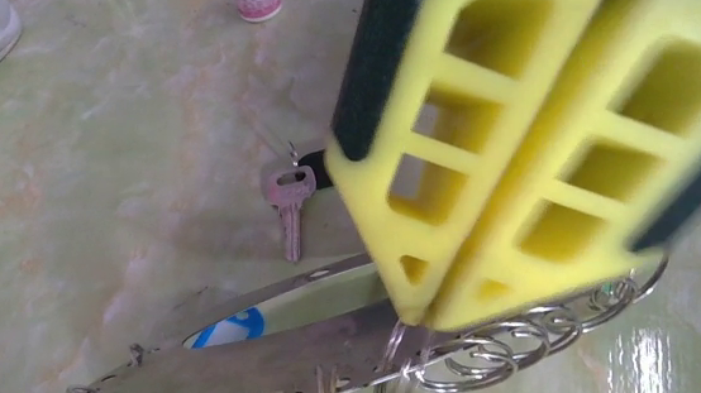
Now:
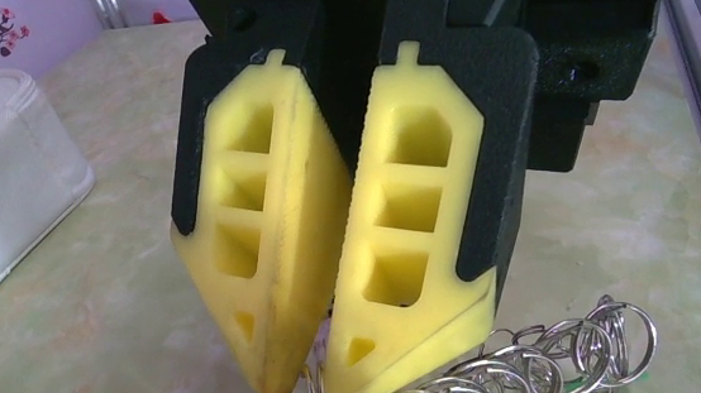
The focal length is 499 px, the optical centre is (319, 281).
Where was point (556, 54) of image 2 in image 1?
out of view
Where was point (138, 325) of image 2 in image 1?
[86, 192]
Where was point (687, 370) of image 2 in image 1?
hidden
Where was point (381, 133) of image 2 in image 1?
moved
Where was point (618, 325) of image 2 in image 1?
hidden
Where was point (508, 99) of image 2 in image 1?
moved
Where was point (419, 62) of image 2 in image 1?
moved
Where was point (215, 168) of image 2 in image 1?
moved
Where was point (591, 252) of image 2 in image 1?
hidden
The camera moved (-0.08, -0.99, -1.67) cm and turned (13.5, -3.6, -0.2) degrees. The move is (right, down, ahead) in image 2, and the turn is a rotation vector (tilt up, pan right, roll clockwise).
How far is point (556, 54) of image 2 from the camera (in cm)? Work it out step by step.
Same point in image 1: out of view, so can't triangulate
Depth by eye ≈ 10.3 cm
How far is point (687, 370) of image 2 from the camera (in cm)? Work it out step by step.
Same point in image 1: hidden, so can't triangulate
Depth by eye ≈ 20.8 cm
